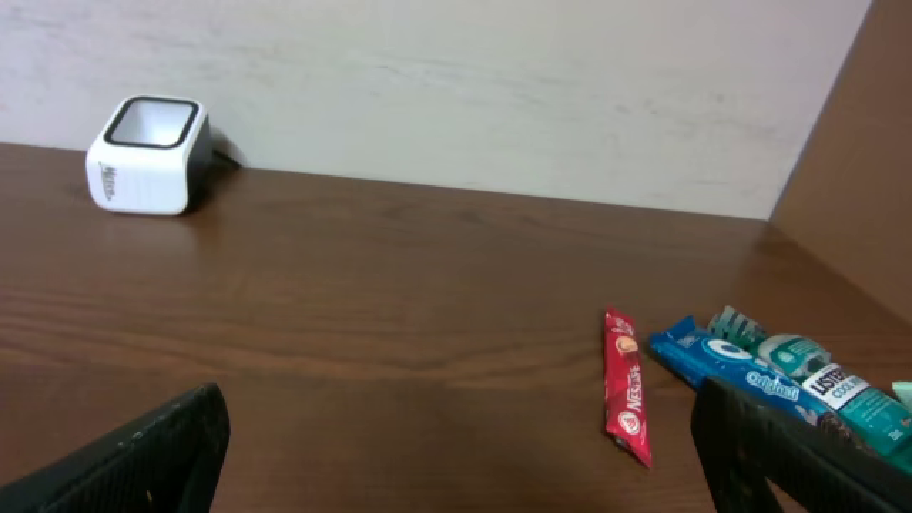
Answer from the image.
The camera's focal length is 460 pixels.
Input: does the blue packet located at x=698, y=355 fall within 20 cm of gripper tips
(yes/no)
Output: No.
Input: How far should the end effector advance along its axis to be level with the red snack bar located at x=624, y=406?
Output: Approx. 17.5 cm.
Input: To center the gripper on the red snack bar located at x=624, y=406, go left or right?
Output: Right.
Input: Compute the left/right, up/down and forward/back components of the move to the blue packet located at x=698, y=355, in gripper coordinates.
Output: 18.8 cm to the right, 14.5 cm down, 21.8 cm forward.
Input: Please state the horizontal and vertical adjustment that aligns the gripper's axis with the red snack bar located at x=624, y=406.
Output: 11.8 cm to the right, 15.7 cm down.
